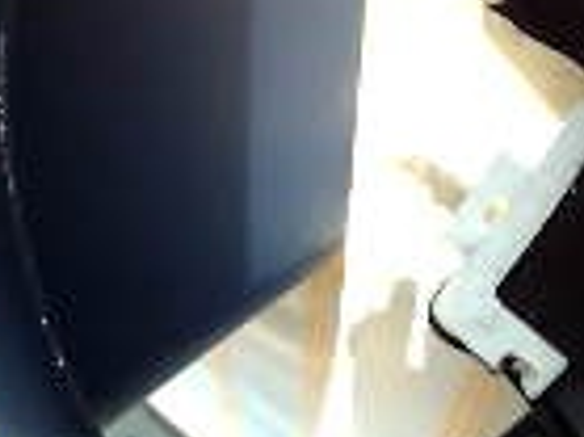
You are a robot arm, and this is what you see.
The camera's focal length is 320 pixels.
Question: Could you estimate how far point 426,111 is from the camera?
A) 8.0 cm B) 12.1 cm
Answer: A

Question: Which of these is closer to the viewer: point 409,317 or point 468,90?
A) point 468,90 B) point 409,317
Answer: A

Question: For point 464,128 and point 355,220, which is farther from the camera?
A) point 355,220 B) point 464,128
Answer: A

